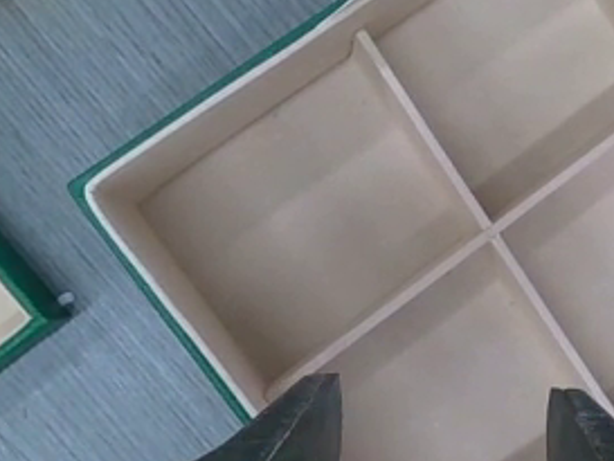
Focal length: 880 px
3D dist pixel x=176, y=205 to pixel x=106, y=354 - 5 cm
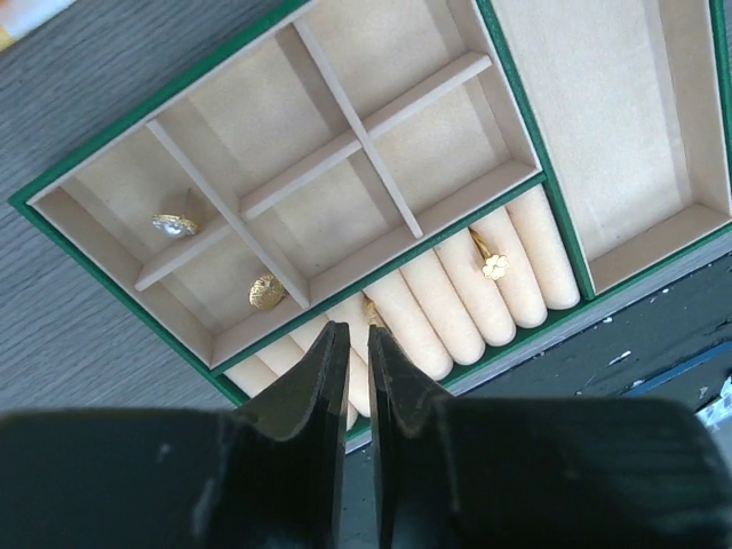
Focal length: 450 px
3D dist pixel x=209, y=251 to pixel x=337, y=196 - 5 cm
